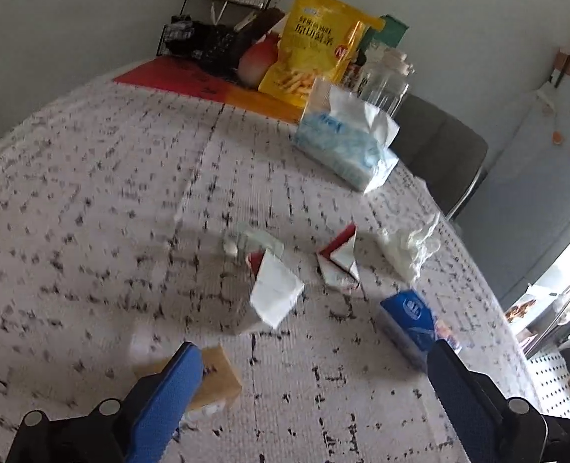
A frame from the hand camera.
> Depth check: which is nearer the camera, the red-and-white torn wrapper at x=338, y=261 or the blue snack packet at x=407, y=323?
the blue snack packet
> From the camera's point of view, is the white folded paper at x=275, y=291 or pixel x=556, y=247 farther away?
pixel x=556, y=247
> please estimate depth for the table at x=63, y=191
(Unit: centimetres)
around 21.4 cm
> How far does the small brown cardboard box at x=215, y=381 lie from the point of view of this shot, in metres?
around 0.123 m
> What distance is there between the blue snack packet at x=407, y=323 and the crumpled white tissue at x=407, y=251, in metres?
around 0.085 m
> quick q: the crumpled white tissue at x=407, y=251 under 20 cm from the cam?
no
